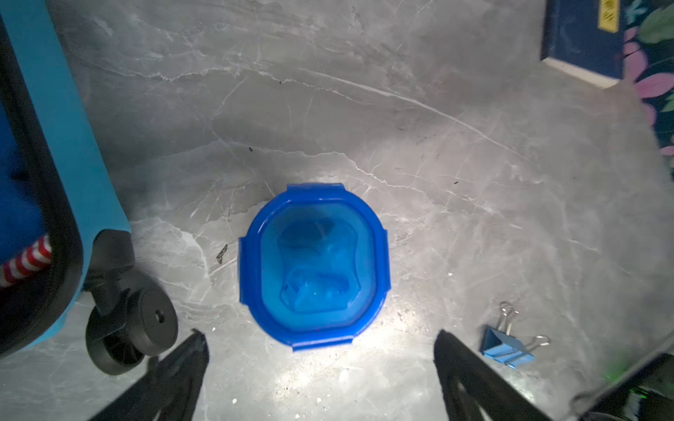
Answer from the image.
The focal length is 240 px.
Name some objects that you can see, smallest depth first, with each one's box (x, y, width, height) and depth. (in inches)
- blue plastic container: [239, 184, 151, 166]; 5.2 in
- blue suitcase: [0, 0, 178, 374]; 6.4 in
- blue binder clip: [481, 302, 69, 66]; 11.4 in
- dark blue book: [541, 0, 83, 88]; 14.4 in

